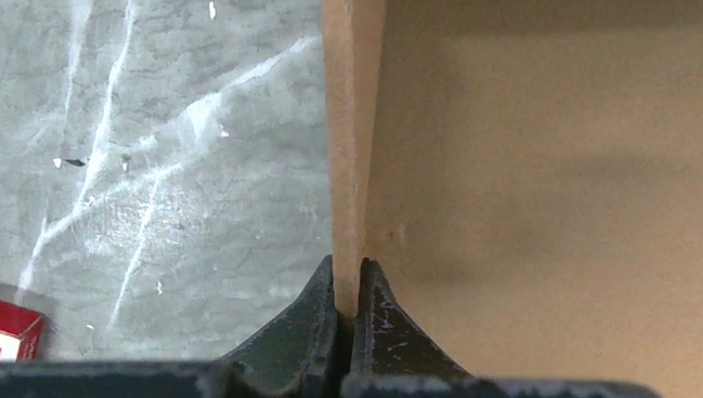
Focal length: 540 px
**Checking: how far is the surface at <92, 95> from the surface at <271, 20>?
a: 2.3 in
b: 1.2 in**
a

**What distance separates the surface at <311, 336> from the camera?
a: 3.5 in
b: 2.3 in**
a

**Does the gap between the lens and the surface at <92, 95> exceed 3.3 in?
a: Yes
b: No**
a

**What is the true 3D distance from the surface at <686, 40> to the surface at <311, 336>?
a: 2.7 in
b: 5.5 in
c: 11.0 in
d: 1.3 in**
b

**What distance is there between the surface at <107, 90> and the surface at <167, 147>?**
0.9 in

